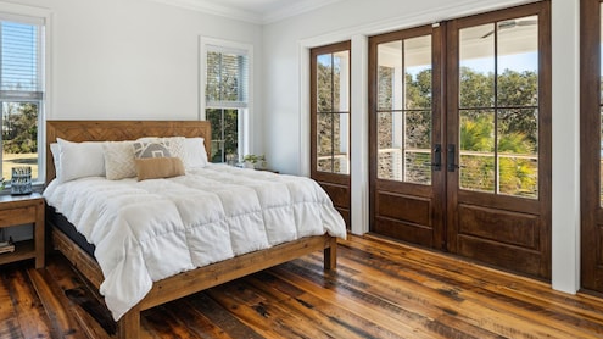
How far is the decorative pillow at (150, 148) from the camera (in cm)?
379.3
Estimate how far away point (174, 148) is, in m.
4.22
